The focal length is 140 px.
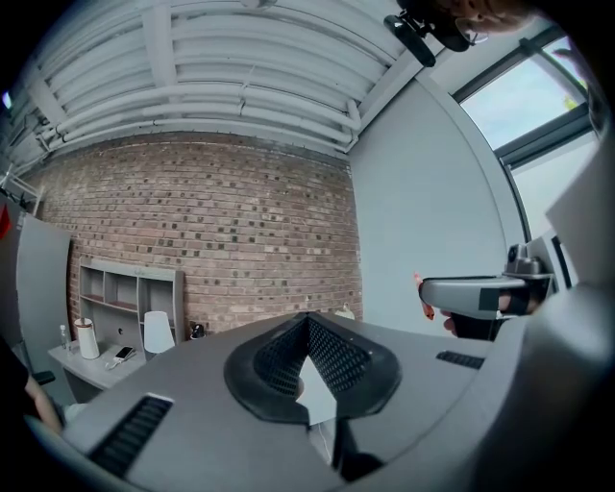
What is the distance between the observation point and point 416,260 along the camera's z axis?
2.654ft

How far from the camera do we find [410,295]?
0.811 m

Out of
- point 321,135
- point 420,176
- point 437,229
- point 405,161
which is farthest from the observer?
point 321,135

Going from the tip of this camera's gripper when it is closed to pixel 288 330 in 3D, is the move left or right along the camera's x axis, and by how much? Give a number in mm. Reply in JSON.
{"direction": "left", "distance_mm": 18}

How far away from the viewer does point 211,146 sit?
956 mm

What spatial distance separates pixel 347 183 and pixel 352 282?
3.173 feet

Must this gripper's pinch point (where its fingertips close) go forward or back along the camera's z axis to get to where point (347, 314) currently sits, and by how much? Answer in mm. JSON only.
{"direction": "forward", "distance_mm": 664}

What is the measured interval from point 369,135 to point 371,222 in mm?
908

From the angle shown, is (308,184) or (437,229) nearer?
(437,229)

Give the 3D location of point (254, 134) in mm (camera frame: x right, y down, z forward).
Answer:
(-473, -1004, 1106)

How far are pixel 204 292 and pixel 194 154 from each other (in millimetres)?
1074

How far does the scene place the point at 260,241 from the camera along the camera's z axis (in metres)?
0.977

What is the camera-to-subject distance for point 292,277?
1010 mm

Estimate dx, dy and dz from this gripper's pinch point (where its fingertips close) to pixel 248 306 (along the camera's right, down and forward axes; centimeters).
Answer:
(-38.1, 35.9, 75.6)

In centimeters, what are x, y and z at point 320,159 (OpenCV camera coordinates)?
(14.8, -82.8, 132.2)

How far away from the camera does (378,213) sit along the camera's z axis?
1125 mm

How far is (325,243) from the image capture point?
1157 millimetres

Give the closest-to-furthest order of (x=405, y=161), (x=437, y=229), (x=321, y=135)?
(x=437, y=229) < (x=405, y=161) < (x=321, y=135)

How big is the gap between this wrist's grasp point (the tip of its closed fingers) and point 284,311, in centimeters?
94.6

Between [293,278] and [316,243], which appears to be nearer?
[293,278]

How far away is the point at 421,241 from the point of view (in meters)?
0.788

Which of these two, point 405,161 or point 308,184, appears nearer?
point 405,161

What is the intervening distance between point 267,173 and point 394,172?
1.019 metres

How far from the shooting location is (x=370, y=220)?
119.4 cm

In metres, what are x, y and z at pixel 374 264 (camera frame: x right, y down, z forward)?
(0.567, 0.180, 1.124)

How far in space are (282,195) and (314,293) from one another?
0.794 metres

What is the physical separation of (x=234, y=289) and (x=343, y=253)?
2.875ft
